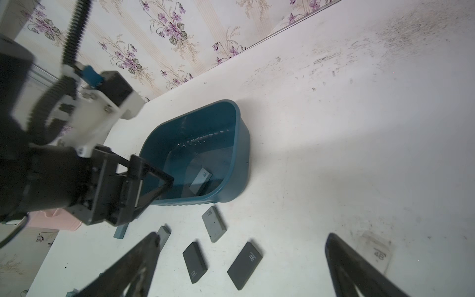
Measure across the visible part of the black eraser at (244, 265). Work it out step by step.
True span ~ 2.6 cm
Opposite edges: (235, 259), (253, 271)
Apparent span = sqrt((253 - 235)**2 + (271 - 259)**2) = 22 px
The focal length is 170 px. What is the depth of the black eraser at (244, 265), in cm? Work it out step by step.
Distance = focal length * true span / apparent span = 170 * 2.6 / 22 = 20.1 cm
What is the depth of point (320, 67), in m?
0.31
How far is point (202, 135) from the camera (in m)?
0.38
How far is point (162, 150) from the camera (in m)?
0.40
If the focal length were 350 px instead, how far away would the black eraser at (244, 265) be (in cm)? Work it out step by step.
Distance = focal length * true span / apparent span = 350 * 2.6 / 22 = 41.4 cm
